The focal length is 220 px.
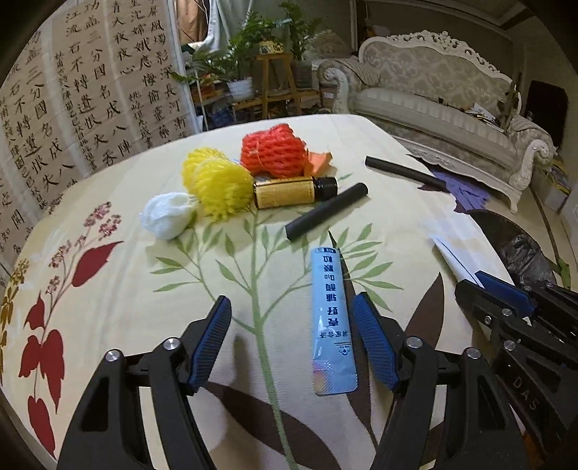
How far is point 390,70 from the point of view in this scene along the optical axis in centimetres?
143.0

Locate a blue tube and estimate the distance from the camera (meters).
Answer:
(332,318), 0.117 meters

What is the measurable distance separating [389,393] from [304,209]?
15.4 centimetres

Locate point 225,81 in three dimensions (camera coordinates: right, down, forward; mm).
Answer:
(-401, -973, 1027)

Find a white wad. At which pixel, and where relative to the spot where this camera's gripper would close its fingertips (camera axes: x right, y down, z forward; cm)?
[166, 216], offset (-10.1, -5.6, 2.7)

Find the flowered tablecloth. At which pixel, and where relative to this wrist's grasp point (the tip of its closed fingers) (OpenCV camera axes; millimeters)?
(144, 296), offset (-115, 7, 11)

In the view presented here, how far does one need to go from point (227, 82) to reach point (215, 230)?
1.31 metres

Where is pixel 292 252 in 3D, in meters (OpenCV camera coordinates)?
(0.000, 0.007, 0.161)

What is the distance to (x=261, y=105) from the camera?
1165 mm

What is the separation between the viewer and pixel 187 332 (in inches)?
3.14

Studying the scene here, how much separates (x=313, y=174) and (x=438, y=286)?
146 millimetres

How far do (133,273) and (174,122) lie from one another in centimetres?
108.2

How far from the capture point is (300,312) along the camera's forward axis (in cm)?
13.0

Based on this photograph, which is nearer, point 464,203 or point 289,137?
point 289,137

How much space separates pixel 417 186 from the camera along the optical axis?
0.20 meters

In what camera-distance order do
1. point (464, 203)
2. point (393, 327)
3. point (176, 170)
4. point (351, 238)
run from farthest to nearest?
point (464, 203) > point (176, 170) > point (351, 238) > point (393, 327)

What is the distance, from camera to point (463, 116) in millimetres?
983

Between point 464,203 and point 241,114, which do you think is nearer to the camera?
point 464,203

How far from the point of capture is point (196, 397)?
0.10 meters

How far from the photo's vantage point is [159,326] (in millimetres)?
125
